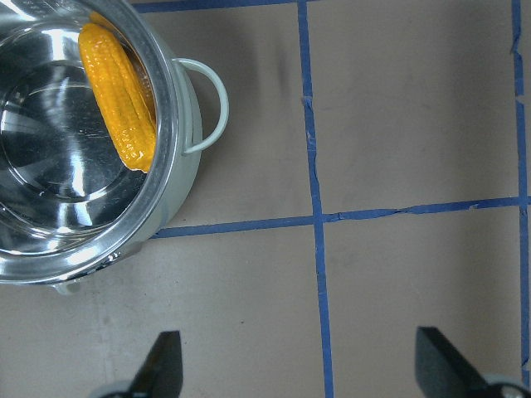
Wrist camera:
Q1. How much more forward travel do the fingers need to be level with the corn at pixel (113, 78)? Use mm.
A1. 169 mm forward.

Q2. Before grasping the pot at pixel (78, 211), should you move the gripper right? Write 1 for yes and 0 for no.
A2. 0

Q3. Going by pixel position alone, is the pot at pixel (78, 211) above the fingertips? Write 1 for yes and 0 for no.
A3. 1.

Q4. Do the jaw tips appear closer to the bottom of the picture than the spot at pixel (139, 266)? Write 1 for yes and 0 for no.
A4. 1.

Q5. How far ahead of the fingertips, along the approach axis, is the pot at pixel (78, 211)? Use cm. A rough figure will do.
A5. 22 cm in the pointing direction.

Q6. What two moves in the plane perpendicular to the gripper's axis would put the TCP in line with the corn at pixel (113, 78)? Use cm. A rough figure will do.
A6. It's 14 cm left and 14 cm up.

